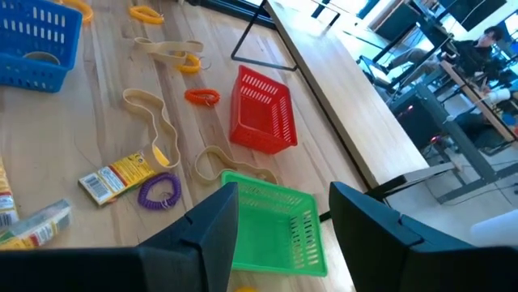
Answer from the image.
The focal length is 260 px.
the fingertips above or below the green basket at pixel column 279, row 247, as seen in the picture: Above.
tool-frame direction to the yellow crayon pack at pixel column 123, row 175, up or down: Down.
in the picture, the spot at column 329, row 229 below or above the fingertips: Below.
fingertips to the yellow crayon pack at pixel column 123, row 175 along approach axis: 17.6 centimetres.
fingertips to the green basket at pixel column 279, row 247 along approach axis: 20.8 centimetres.
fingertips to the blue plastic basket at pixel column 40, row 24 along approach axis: 27.8 centimetres.
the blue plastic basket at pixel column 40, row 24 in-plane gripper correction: Left 30.6 centimetres / up 8.4 centimetres.
